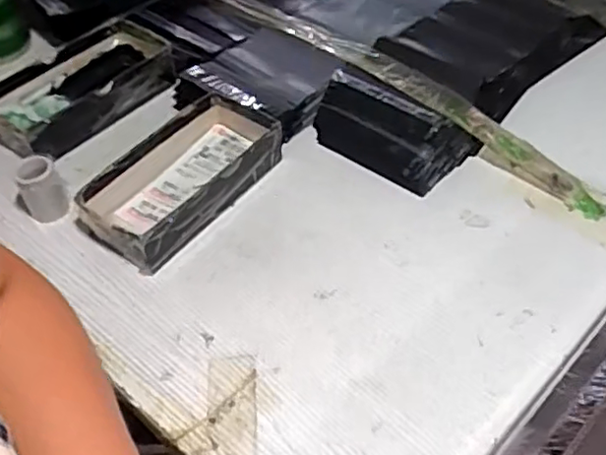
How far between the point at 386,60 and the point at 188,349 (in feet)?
1.477

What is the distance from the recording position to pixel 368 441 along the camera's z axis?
51.3 cm

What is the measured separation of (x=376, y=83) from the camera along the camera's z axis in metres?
0.761

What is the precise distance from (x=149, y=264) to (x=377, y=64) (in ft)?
1.277

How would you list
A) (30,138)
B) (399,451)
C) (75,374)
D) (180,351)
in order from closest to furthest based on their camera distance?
(75,374) < (399,451) < (180,351) < (30,138)

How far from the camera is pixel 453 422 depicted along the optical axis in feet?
1.724

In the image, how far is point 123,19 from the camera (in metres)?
0.821

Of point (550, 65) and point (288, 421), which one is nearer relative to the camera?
point (288, 421)

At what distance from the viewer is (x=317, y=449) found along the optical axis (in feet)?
1.682

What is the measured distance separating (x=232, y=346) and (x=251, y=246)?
0.118m

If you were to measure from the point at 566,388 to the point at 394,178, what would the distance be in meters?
0.315

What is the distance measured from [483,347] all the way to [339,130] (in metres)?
0.303

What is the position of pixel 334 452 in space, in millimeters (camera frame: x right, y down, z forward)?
(26, 182, 511)

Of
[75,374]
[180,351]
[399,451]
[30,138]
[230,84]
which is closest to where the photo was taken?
[75,374]

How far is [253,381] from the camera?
1.805ft

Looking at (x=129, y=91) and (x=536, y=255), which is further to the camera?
(x=129, y=91)

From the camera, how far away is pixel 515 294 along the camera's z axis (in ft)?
1.963

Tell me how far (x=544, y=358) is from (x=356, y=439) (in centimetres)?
18.5

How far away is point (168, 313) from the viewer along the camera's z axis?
0.599 m

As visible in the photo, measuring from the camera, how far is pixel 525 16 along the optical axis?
88.3 cm

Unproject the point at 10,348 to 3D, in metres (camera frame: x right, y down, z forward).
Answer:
(-0.156, 0.064, 0.337)

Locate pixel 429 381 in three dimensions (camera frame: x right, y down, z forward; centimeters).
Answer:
(11.0, 13.4, 55.0)

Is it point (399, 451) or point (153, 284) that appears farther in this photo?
point (153, 284)
